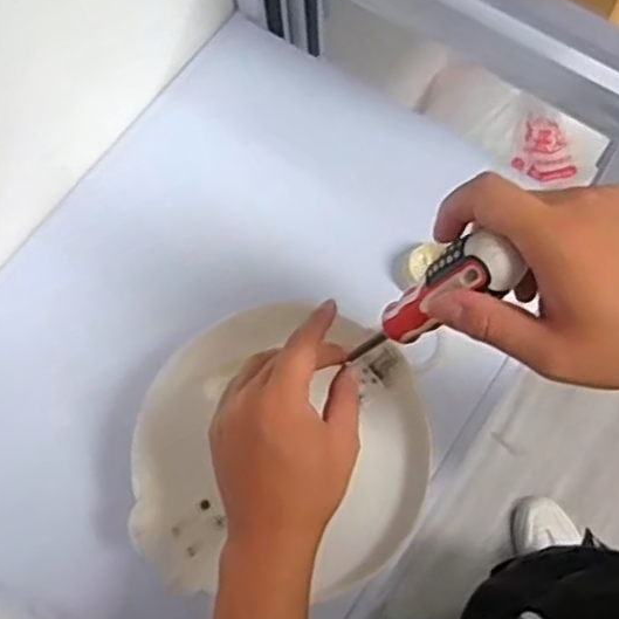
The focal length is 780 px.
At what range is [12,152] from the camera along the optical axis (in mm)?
695

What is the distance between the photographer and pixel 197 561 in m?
0.55

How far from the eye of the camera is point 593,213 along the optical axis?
0.35m

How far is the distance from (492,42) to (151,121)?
315mm

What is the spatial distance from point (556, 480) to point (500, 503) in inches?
4.83

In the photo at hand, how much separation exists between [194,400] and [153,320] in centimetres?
16.2

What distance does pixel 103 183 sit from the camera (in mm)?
721

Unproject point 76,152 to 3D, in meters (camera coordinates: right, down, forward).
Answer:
(-0.213, -0.144, 0.719)

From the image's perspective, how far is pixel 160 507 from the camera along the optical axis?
556 mm

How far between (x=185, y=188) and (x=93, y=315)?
141mm

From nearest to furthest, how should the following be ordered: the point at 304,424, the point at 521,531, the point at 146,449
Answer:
the point at 304,424
the point at 146,449
the point at 521,531

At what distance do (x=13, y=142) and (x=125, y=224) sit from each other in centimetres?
11.8

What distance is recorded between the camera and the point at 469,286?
0.37 meters

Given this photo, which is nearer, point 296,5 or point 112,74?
point 112,74

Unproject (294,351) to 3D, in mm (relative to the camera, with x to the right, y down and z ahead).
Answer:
(-9, 25, 477)

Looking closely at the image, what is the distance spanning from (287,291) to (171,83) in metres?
0.23

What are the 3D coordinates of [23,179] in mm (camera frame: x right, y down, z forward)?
(-256, -117, 708)

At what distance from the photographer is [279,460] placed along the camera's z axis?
453 millimetres

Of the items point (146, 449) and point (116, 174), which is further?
point (116, 174)

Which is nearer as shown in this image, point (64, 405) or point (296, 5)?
point (64, 405)

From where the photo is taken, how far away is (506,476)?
1527mm

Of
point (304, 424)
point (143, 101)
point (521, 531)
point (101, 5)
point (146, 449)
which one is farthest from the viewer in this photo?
point (521, 531)

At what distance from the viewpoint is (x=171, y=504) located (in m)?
0.56
